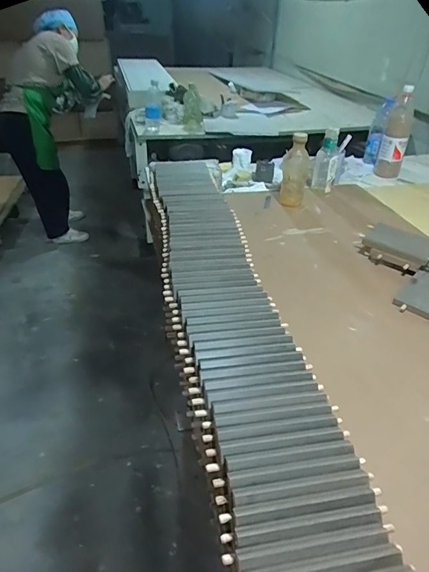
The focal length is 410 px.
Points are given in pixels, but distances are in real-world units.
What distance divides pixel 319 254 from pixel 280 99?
170.1cm

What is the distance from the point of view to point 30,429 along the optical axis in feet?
5.658

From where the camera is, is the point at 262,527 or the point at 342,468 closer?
the point at 262,527

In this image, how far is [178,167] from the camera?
1243mm

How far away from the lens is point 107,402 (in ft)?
5.952

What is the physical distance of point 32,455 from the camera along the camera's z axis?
5.315 feet

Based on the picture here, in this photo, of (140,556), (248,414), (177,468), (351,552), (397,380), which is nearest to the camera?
(351,552)

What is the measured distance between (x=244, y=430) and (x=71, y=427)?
143.5cm

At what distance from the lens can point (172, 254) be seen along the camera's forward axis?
0.828 metres

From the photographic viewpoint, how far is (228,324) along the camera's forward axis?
0.673 meters

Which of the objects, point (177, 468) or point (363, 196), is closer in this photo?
point (363, 196)

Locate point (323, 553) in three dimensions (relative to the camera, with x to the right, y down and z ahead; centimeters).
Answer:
(10.6, 26.2, 40.0)

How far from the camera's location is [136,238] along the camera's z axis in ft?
8.855

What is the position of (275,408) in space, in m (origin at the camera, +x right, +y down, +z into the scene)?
(0.080, 0.162, 0.541)

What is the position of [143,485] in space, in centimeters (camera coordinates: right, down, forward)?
(-25.5, 72.1, 147.3)

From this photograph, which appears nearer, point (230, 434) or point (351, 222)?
point (230, 434)

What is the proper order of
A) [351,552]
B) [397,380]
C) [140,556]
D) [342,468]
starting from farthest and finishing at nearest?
[140,556], [397,380], [342,468], [351,552]

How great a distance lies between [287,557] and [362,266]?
73.6 cm

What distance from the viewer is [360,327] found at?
82.3cm

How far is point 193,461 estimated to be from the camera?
1.507 metres

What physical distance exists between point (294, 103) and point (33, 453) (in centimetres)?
226.1

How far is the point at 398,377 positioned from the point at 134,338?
1576 millimetres

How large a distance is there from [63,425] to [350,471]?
1.550m
